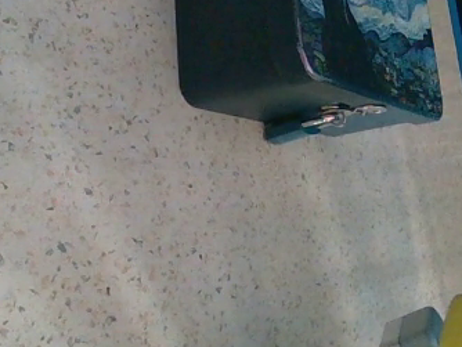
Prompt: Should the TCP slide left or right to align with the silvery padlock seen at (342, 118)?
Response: Should be right.

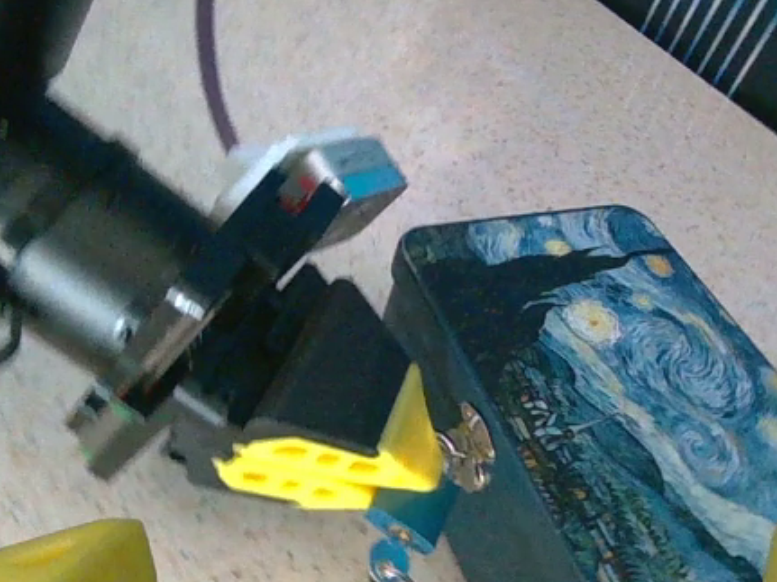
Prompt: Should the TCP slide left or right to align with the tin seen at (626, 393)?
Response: Should be right.

